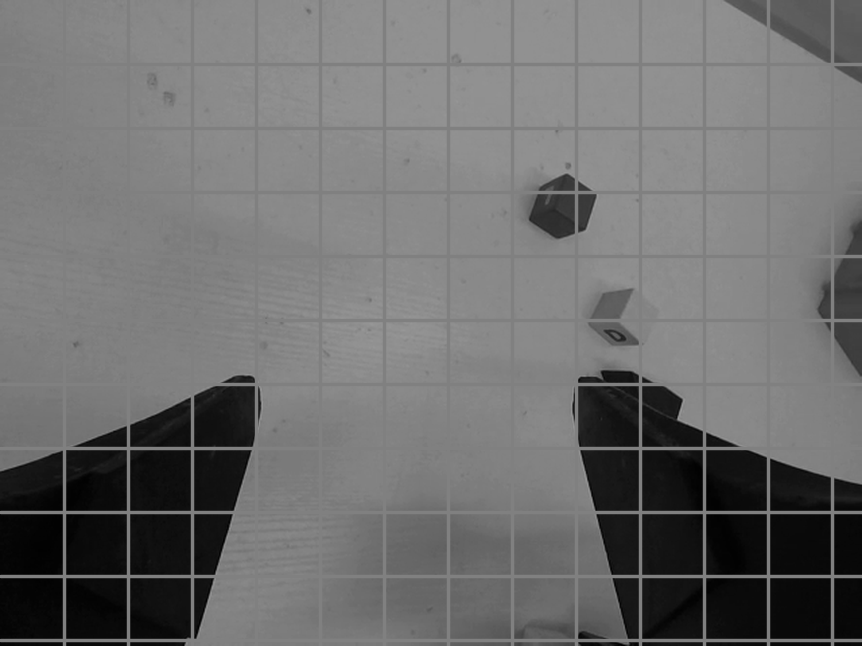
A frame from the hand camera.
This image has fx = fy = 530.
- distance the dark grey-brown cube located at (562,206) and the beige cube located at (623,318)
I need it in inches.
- ~3.5in
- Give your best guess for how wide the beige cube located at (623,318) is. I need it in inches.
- ~1.7in
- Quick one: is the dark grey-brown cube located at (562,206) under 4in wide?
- yes
